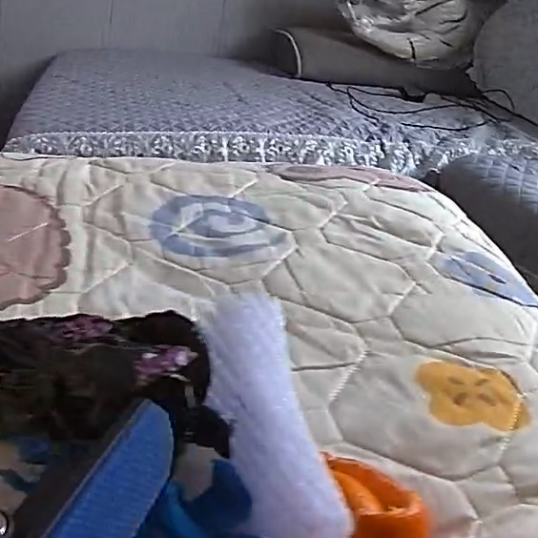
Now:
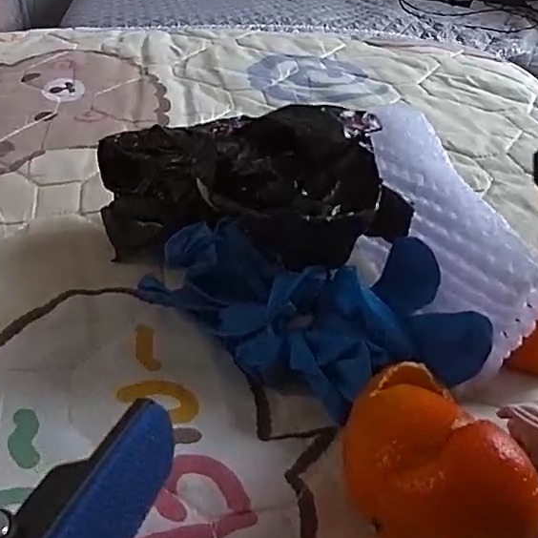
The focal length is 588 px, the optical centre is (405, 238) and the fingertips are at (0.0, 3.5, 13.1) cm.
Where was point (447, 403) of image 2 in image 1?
out of view
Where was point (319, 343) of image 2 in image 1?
out of view
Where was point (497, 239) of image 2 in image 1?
[297, 480]
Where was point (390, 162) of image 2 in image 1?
[226, 369]
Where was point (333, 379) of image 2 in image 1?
out of view
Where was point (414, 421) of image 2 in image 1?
out of view
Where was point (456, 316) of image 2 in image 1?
out of view
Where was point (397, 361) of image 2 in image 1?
out of view
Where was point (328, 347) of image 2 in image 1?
out of view
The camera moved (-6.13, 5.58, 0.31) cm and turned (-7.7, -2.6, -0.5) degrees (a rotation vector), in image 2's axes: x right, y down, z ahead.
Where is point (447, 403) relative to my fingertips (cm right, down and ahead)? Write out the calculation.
Same point in image 1: out of view, so can't triangulate
Depth ≈ 15.9 cm
Right of the camera ≈ 1.2 cm
Down from the camera ≈ 4.6 cm
From the fingertips = (right, down, depth) - fingertips = (1.2, 4.6, 15.9) - (0.0, 3.5, 13.1) = (1.2, 1.1, 2.8) cm
Between the fingers? no
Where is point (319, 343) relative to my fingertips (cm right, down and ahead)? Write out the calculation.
Same point in image 1: out of view, so can't triangulate
Depth ≈ 19.1 cm
Right of the camera = (x - centre x) · depth / focal length = (319 - 405) · 19.1 / 588 = -2.8 cm
Down from the camera = (y - centre y) · depth / focal length = (343 - 238) · 19.1 / 588 = 3.4 cm
From the fingertips = (right, down, depth) - fingertips = (-2.8, 3.4, 19.1) - (0.0, 3.5, 13.1) = (-2.8, -0.1, 6.0) cm
Between the fingers? no
